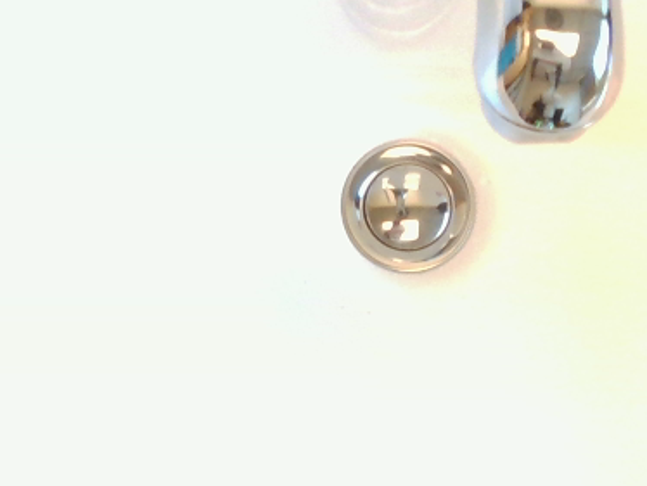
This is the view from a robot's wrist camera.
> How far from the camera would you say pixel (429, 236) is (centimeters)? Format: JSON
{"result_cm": 51.2}
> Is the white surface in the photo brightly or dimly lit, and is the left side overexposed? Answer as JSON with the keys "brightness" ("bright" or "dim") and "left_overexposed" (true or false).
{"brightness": "bright", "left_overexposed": true}
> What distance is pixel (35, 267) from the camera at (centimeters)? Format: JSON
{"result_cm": 50.6}
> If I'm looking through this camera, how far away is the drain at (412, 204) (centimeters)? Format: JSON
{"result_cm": 51.3}
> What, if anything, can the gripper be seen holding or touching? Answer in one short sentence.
No gripper is visible, and nothing is seen being held or touched.
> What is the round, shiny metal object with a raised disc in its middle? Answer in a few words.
A sink drain with a stopper
